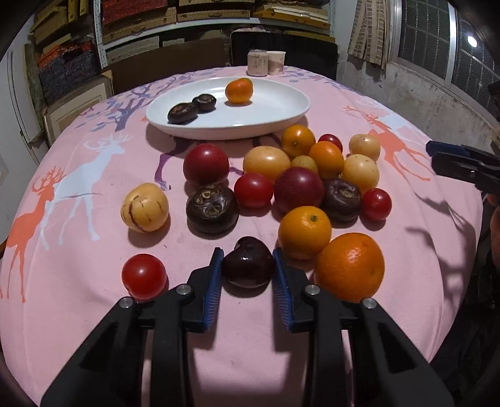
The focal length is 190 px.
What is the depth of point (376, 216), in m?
0.136
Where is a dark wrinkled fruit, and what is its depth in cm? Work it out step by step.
Location: (249, 266)
Edges: (234, 284), (265, 245)
Size in pixels = sqrt((265 - 234)**2 + (284 - 245)**2) = 50 px
Actual size ~ 3.0 cm
Depth = focal length * actual size / size in pixels = 190 * 3.0 / 50 = 11.4 cm
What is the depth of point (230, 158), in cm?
20.3
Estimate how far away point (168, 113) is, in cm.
23.9
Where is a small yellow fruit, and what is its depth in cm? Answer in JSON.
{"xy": [144, 208], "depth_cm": 12.1}
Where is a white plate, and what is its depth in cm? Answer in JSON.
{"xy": [277, 106], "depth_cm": 29.6}
